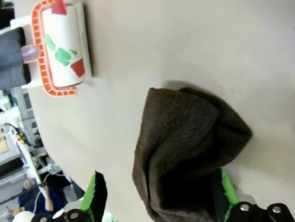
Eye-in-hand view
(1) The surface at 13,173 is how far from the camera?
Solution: 4773 millimeters
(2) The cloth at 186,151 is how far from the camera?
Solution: 161 millimeters
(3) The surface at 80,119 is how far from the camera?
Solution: 393 millimeters
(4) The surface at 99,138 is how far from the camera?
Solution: 362 millimeters
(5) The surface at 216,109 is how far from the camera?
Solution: 164 millimeters
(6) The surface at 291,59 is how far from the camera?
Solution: 119 millimeters
